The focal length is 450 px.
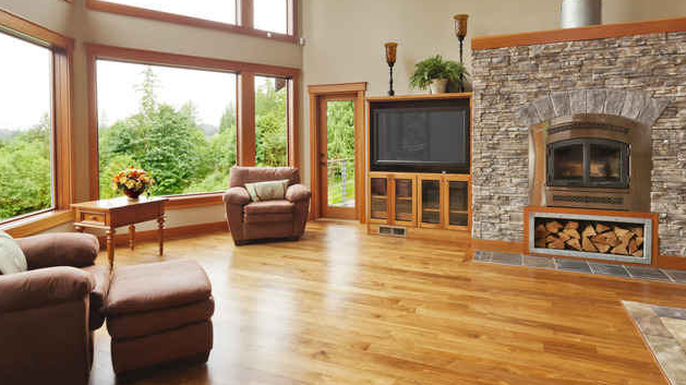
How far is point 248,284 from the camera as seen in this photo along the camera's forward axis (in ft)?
12.4

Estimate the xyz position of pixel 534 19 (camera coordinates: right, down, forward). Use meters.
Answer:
(2.25, -2.03, 5.40)

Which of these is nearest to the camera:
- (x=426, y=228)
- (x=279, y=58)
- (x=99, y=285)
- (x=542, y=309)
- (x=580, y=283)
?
(x=99, y=285)

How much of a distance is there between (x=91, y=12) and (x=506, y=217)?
5088 millimetres

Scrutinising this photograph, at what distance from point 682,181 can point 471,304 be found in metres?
2.46

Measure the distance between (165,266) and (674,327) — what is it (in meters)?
3.13

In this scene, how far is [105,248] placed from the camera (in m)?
5.19

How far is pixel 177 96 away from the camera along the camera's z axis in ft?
19.6

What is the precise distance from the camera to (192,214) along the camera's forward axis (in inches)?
236

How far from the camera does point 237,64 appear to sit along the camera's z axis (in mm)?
6338

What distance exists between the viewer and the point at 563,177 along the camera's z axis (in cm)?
458

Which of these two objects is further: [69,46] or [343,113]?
[343,113]

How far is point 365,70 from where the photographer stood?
6.56 meters

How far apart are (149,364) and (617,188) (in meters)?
4.25

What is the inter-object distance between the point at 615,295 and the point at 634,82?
2.04 meters

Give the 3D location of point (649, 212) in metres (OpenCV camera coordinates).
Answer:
(2.85, 0.19, 4.22)

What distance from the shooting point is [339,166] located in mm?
7072

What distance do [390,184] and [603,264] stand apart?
99.4 inches

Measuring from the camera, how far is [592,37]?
435cm

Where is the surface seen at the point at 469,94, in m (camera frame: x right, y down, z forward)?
(1.47, -1.14, 5.31)

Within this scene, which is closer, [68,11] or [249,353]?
[249,353]

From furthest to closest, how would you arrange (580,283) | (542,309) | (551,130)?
(551,130) → (580,283) → (542,309)

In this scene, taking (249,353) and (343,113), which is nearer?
(249,353)
